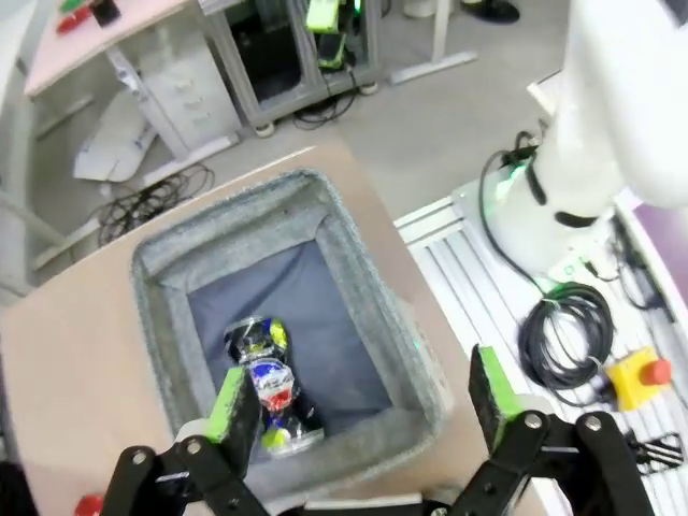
Question: Let me know the depth of the spot at pixel <348, 375>. Measure in m. Round it. Reply in plain English.
Answer: The spot at pixel <348, 375> lies at roughly 0.4m from the camera.

Question: how far is it the spot at pixel <466, 157> to the spot at pixel <49, 115>
Measure in m. Round it. Reply in plain English.
Answer: Taking depth into account, the spot at pixel <466, 157> and the spot at pixel <49, 115> are 2.5m apart.

Question: Measure the spot at pixel <335, 81> to the spot at pixel <348, 375>, straight line. Measure in m. Round it. Reply in plain English.
Answer: The Euclidean distance from the spot at pixel <335, 81> to the spot at pixel <348, 375> measures 1.4m.

Question: Is it the spot at pixel <188, 73> or the spot at pixel <233, 94> that's farther from the camera? Reply in plain English.
Answer: When the spot at pixel <188, 73> and the spot at pixel <233, 94> are compared by camera distance, the farther is the spot at pixel <233, 94>.

